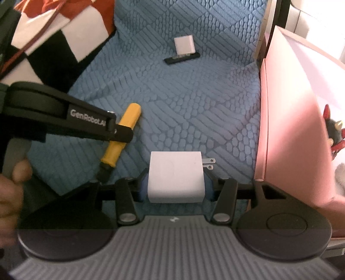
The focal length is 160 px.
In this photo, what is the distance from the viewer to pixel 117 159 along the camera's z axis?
0.635 ft

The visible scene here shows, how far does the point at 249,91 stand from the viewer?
10.89 inches

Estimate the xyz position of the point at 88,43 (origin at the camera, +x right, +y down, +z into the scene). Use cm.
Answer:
(-19.8, -22.7, 28.6)

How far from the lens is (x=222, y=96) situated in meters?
0.266

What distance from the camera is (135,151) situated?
0.662 feet

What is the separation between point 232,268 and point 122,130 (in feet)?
0.547

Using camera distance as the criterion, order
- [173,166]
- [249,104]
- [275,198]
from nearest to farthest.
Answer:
[275,198] < [173,166] < [249,104]

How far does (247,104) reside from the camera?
9.95 inches

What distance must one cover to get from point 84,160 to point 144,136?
0.091 metres

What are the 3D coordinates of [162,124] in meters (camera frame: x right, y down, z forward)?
(-0.016, -0.023, 0.226)

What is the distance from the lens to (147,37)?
34.4 centimetres

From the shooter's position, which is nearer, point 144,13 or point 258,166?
point 258,166

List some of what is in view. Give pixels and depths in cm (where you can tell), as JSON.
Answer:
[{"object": "white plug charger", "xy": [175, 176], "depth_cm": 12.1}, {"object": "flat black bar", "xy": [182, 57], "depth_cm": 33.4}, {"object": "checked blanket", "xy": [54, 43], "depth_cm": 20.3}, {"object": "red-and-black toy", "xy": [332, 131]}, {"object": "pink box", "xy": [287, 129]}, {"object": "smaller white charger", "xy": [184, 44], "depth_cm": 33.0}]

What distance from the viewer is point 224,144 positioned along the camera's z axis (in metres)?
0.205

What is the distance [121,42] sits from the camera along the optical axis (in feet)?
1.132

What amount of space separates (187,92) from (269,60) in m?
0.184

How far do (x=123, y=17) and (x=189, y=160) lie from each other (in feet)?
1.307

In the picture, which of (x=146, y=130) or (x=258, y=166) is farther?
(x=146, y=130)
